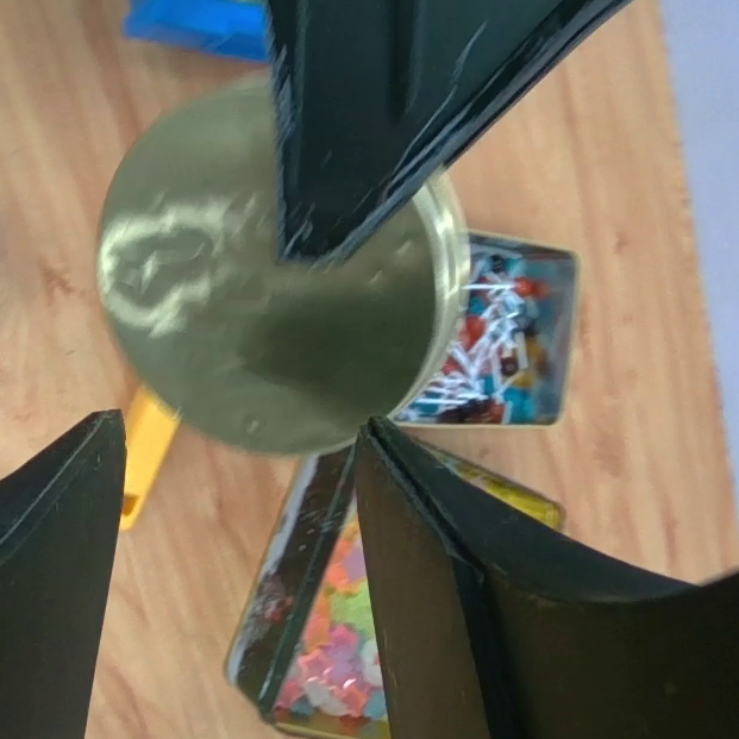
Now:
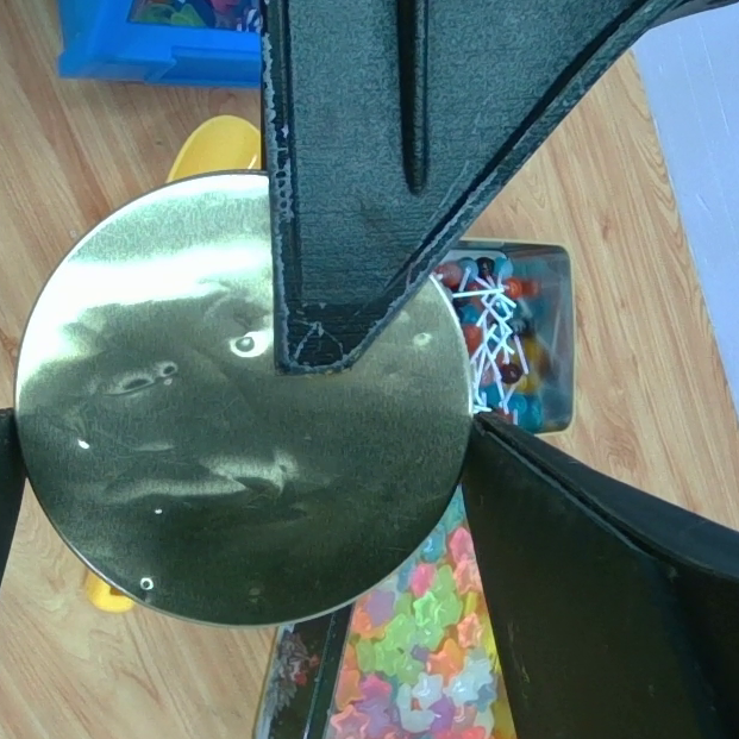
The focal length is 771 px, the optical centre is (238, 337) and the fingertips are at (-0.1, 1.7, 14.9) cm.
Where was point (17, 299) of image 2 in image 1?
[61, 234]
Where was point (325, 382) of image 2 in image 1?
[318, 277]
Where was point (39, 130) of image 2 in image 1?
[100, 83]
